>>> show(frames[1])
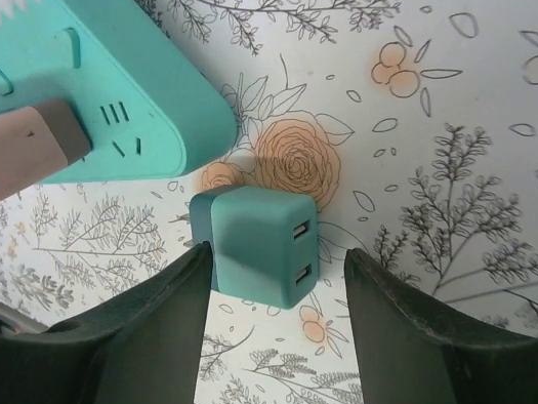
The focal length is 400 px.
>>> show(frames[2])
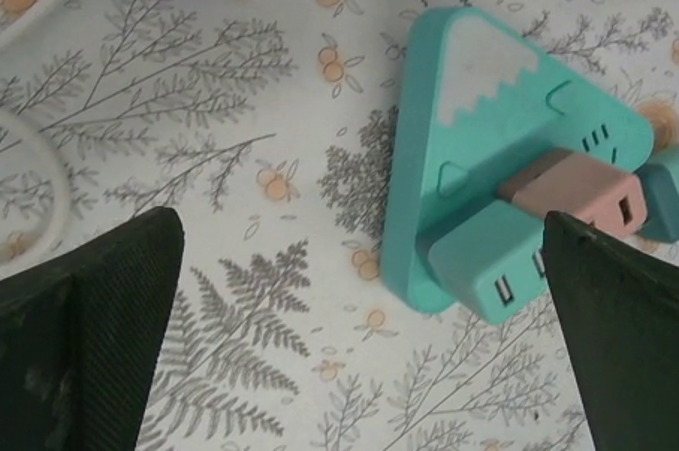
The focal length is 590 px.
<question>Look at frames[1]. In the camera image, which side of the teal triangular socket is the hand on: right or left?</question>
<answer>right</answer>
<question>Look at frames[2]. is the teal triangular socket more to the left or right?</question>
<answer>right</answer>
